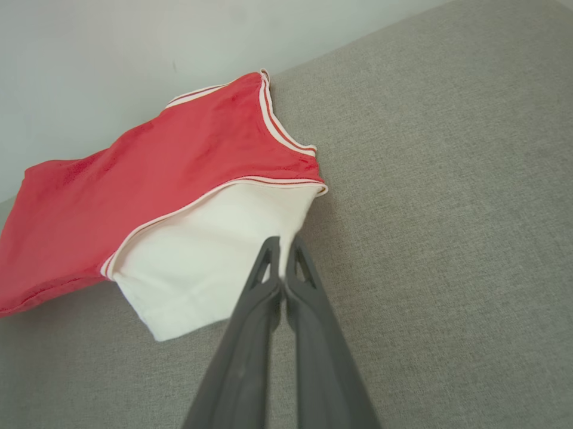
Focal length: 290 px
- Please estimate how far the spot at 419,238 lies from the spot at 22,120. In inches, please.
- 27.7 inches
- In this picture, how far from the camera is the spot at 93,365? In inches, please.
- 9.6 inches
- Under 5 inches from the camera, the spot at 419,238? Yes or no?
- No
